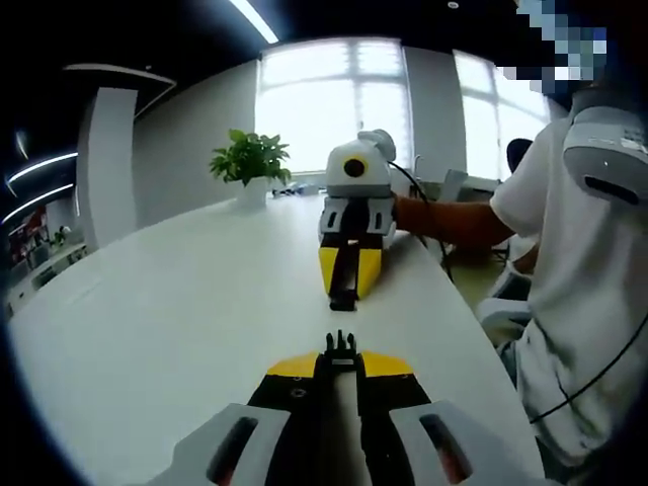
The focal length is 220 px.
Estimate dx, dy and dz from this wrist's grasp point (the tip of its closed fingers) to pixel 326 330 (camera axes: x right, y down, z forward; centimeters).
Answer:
(-0.2, 0.6, 2.4)

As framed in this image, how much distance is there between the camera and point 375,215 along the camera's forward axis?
0.784 feet

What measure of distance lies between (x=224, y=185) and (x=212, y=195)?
0.705ft

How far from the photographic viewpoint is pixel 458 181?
91.9cm

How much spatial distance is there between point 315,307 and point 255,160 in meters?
0.783

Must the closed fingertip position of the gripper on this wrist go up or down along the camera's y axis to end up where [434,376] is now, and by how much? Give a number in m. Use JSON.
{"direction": "down", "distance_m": 0.022}

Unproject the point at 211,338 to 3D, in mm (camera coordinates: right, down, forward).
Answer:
(-92, 65, 134)

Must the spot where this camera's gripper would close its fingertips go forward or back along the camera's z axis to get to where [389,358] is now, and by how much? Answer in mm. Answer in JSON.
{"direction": "back", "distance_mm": 29}

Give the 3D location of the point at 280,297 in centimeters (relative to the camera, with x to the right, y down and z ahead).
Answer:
(-4.8, 4.2, 19.3)

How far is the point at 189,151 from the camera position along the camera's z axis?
80.64 inches

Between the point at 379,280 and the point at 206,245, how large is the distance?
322mm

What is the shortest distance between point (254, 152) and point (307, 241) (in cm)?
63.7

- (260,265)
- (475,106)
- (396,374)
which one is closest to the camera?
(396,374)

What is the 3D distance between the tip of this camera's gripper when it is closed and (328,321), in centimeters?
3.4

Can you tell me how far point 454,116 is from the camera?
1.736m

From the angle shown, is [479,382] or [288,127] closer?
[479,382]

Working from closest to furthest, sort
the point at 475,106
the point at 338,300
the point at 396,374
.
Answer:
the point at 396,374 → the point at 338,300 → the point at 475,106

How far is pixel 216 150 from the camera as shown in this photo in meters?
0.713

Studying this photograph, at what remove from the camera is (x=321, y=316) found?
6.48 inches

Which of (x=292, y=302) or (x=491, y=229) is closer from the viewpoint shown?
(x=292, y=302)

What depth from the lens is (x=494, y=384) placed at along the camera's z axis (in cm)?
8.1

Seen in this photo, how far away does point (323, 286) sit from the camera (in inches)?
8.28

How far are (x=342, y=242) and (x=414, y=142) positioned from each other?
219.2 cm

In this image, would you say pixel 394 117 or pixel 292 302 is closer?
pixel 292 302

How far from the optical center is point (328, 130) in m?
2.047

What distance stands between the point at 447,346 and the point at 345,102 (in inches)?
97.15

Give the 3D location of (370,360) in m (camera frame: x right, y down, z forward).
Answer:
(0.018, 0.054, 0.095)
